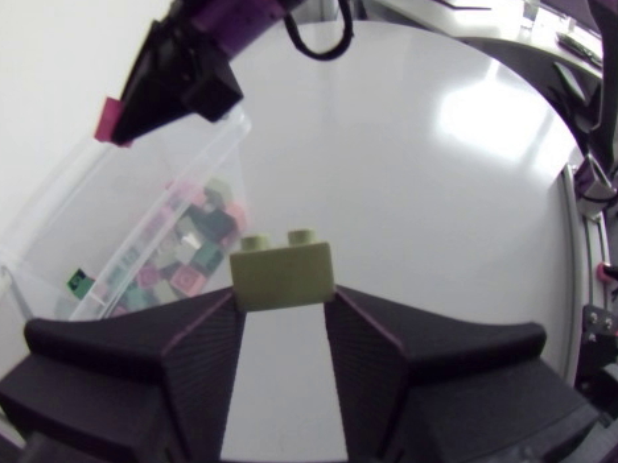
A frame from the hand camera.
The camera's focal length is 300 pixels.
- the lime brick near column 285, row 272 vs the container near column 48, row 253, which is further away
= container
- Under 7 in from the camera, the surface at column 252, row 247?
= yes
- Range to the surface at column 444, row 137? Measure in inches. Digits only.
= 19
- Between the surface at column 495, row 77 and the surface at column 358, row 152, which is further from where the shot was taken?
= surface at column 495, row 77
